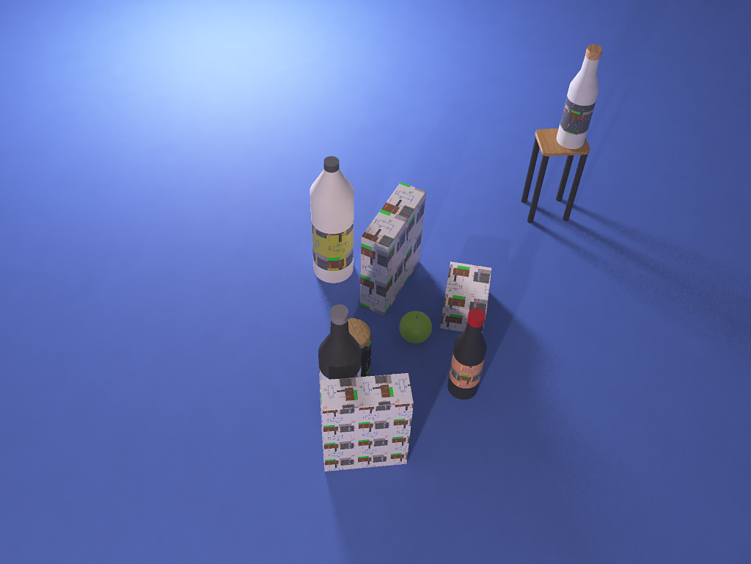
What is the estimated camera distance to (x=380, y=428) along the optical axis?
1.400m

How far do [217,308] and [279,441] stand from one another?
1.150 ft

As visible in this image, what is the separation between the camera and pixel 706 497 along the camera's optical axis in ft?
4.868

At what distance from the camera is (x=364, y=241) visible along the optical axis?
158.8 cm

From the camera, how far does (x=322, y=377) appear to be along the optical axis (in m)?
1.463

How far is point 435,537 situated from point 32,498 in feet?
2.336

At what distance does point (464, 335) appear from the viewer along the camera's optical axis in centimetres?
148.5

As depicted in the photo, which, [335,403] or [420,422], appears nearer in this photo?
[335,403]

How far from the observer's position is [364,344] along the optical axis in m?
1.533

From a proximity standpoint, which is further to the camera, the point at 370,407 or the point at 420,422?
the point at 420,422

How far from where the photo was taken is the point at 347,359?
141.2 cm

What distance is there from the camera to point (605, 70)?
7.591 ft

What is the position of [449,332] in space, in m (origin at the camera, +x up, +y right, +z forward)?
(-0.105, 0.155, 1.708)

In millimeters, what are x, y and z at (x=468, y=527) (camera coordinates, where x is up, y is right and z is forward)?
(-429, 162, 1435)

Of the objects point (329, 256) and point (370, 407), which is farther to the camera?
point (329, 256)

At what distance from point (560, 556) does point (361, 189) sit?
3.157 ft

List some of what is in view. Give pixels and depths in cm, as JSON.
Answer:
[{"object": "box", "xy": [464, 294], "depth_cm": 167.8}]

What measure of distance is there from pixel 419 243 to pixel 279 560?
2.378 feet
